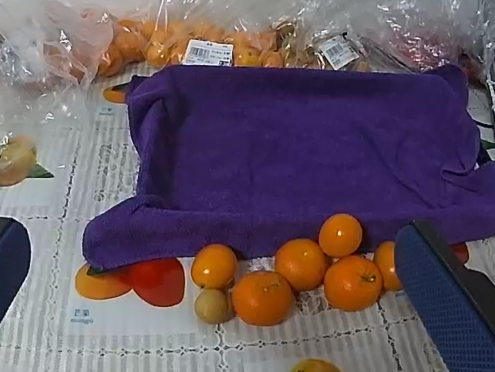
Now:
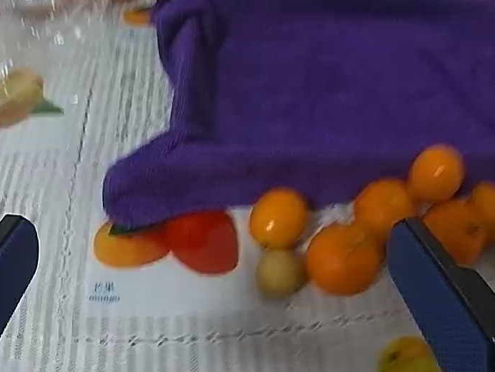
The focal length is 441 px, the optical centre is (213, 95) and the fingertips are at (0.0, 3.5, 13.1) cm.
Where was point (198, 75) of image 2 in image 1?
[160, 151]
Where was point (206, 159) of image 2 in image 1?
[161, 220]
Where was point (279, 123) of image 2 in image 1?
[224, 190]
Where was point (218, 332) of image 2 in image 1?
[165, 348]
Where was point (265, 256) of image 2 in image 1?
[202, 294]
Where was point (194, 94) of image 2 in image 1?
[155, 167]
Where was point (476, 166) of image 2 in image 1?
[384, 227]
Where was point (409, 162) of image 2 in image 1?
[320, 225]
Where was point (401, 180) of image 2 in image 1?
[312, 239]
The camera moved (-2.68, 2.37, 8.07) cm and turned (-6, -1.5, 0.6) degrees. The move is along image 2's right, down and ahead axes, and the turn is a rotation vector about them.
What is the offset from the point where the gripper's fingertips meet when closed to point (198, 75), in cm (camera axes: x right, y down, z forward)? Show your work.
Match in image 1: (160, 151)
Lens distortion: small
With the camera's turn undone = (160, 151) rotated by (6, 1.5, -0.6) degrees = (172, 105)
Shift in y = 105 − 75 = 30 px
Pixels from centre = 105 − 95 = 10 px
Depth = (focal length × move down − pixels from centre × move ahead) / shift = (441 × 2.37 − 10 × 8.07) / 30 = (1045.17 − 80.7) / 30 = 964.47 / 30 = 32.1 cm
Right of the camera = (x − centre x) × depth / focal length = (198 − 213) × 32.1 / 441 = -1.1 cm
Down from the camera = (y − centre y) × depth / focal length = (75 − 95) × 32.1 / 441 = -1.5 cm
From the fingertips = (right, down, depth) − fingertips = (-1.1, -1.5, 32.1) − (0.0, 3.5, 13.1) = (-1.1, -5.0, 19.0) cm
Between the fingers? no
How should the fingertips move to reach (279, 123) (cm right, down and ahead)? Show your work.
Match in image 1: (224, 190)
Lens distortion: small
With the camera's turn undone = (224, 190) rotated by (6, 1.5, -0.6) degrees = (236, 142)
Shift in x = 236 − 279 = -43 px
Pixels from centre = 236 − 213 = 23 px
Depth = (focal length × move right − pixels from centre × move ahead) / shift = (441 × (-2.68) − 23 × 8.07) / (-43) = (-1181.88 − 185.61) / (-43) = -1367.49 / (-43) = 31.8 cm
Right of the camera = (x − centre x) × depth / focal length = (279 − 213) × 31.8 / 441 = 4.8 cm
Down from the camera = (y − centre y) × depth / focal length = (123 − 95) × 31.8 / 441 = 2.0 cm
From the fingertips = (right, down, depth) − fingertips = (4.8, 2.0, 31.8) − (0.0, 3.5, 13.1) = (4.8, -1.5, 18.7) cm
Between the fingers? no
